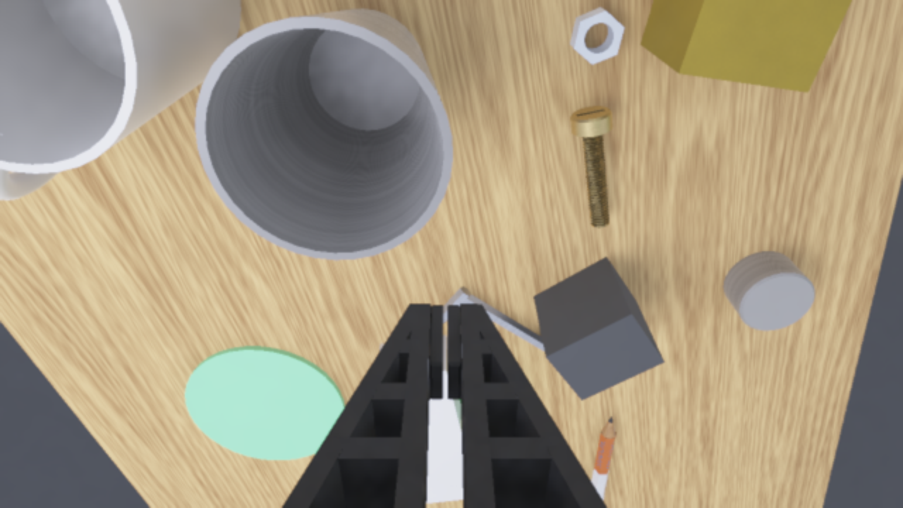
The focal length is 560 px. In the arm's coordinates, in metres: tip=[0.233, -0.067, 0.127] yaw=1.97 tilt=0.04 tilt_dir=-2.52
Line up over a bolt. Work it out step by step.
Bolt: at (594, 158)
Going straight down, the gripper lands at: (448, 157)
Gap right in the picture ≈ 0.069 m
Gap up in the picture ≈ -0.034 m
Picture right, in the arm's axes = (cos(yaw), sin(yaw)) = (cos(1.97), sin(1.97)) = (-0.389, 0.921)
Picture up, in the arm's axes = (-sin(yaw), cos(yaw)) = (-0.921, -0.389)
Move = gap right × picture right + gap up × picture up = 0.069 × (-0.389, 0.921) + (-0.034) × (-0.921, -0.389) = (0.004, 0.077) m
Goal = tip + move = (0.233, -0.067) + (0.004, 0.077) = (0.237, 0.010) m
Distance to move = √(0.004² + 0.077²) = 0.077 m
Lined up before moving (within 0.02 m)? 0.077 ≥ 0.02, so no
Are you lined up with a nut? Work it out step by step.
Nut: at (607, 45)
Going straight down, the gripper lands at: (448, 157)
Gap right in the picture ≈ 0.069 m
Gap up in the picture ≈ 0.017 m
Picture right, in the arm's axes = (cos(yaw), sin(yaw)) = (cos(1.97), sin(1.97)) = (-0.389, 0.921)
Picture up, in the arm's axes = (-sin(yaw), cos(yaw)) = (-0.921, -0.389)
Move = gap right × picture right + gap up × picture up = 0.069 × (-0.389, 0.921) + 0.017 × (-0.921, -0.389) = (-0.042, 0.057) m
Goal = tip + move = (0.233, -0.067) + (-0.042, 0.057) = (0.191, -0.010) m
Distance to move = √((-0.042)² + 0.057²) = 0.071 m
Lined up (within 0.02 m)? 0.071 ≥ 0.02, so no
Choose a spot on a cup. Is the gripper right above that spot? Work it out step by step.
Cup: at (326, 134)
Going straight down, the gripper lands at: (448, 157)
Gap right in the picture ≈ -0.056 m
Gap up in the picture ≈ -0.020 m (measured parallel to the ground, though from here the point appears above the landing spot)
Picture right, in the arm's axes = (cos(yaw), sin(yaw)) = (cos(1.97), sin(1.97)) = (-0.389, 0.921)
Picture up, in the arm's axes = (-sin(yaw), cos(yaw)) = (-0.921, -0.389)
Move = gap right × picture right + gap up × picture up = -0.056 × (-0.389, 0.921) + (-0.020) × (-0.921, -0.389) = (0.040, -0.044) m
Goal = tip + move = (0.233, -0.067) + (0.040, -0.044) = (0.273, -0.111) m
Distance to move = √(0.040² + (-0.044)²) = 0.059 m
Lined up (within 0.02 m)? 0.059 ≥ 0.02, so no
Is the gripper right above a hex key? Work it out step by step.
Hex key: at (497, 316)
Going straight down, the gripper lands at: (448, 157)
Gap right in the picture ≈ 0.028 m
Gap up in the picture ≈ -0.136 m
Picture right, in the arm's axes = (cos(yaw), sin(yaw)) = (cos(1.97), sin(1.97)) = (-0.389, 0.921)
Picture up, in the arm's axes = (-sin(yaw), cos(yaw)) = (-0.921, -0.389)
Move = gap right × picture right + gap up × picture up = 0.028 × (-0.389, 0.921) + (-0.136) × (-0.921, -0.389) = (0.114, 0.079) m
Goal = tip + move = (0.233, -0.067) + (0.114, 0.079) = (0.347, 0.012) m
Distance to move = √(0.114² + 0.079²) = 0.139 m
Lined up (within 0.02 m)? 0.139 ≥ 0.02, so no
